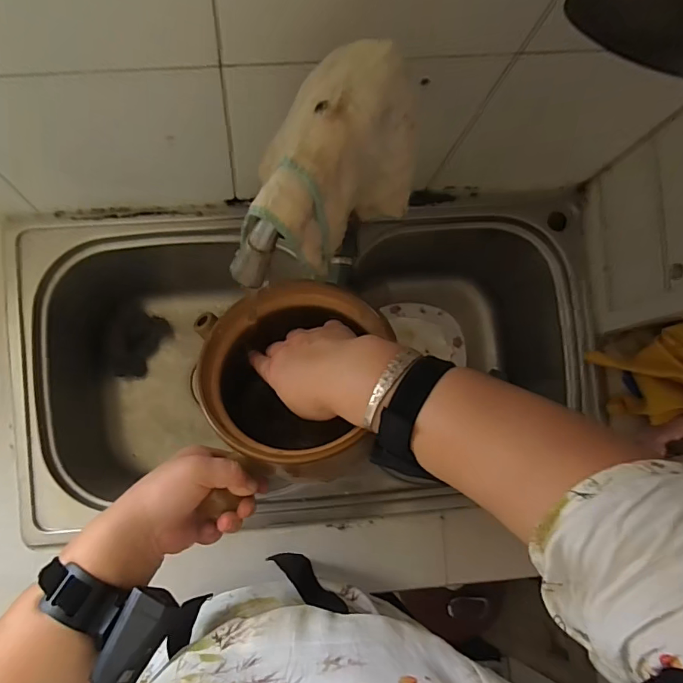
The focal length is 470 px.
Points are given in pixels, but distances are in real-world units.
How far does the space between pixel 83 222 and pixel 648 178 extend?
66.8cm

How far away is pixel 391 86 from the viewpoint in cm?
29.2

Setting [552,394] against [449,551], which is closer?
[449,551]

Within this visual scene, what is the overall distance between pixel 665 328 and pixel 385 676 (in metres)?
0.572

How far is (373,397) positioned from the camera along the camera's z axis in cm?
31.3

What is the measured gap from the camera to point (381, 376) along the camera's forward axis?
31.6 centimetres

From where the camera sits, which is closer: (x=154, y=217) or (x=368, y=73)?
(x=368, y=73)

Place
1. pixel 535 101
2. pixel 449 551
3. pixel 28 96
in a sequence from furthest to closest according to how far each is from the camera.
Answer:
pixel 535 101 → pixel 449 551 → pixel 28 96

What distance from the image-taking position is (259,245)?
317 mm

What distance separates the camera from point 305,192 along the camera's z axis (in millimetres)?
292

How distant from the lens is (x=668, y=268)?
1.898 feet

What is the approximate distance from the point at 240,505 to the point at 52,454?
1.083 feet

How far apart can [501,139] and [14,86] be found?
59.8 centimetres

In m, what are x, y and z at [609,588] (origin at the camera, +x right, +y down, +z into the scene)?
(0.131, 0.125, 0.236)

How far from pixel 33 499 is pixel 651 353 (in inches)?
30.56

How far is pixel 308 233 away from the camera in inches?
12.86

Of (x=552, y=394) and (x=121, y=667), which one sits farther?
(x=552, y=394)

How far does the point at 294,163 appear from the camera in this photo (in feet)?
0.924

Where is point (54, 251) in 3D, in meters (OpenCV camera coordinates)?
(-0.368, -0.111, 0.579)

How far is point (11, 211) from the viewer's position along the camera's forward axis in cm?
55.8

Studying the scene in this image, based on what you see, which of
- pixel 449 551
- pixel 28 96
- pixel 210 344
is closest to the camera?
pixel 210 344

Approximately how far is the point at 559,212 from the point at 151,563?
665 millimetres

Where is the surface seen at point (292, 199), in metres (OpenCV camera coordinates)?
(-0.032, -0.080, 0.291)
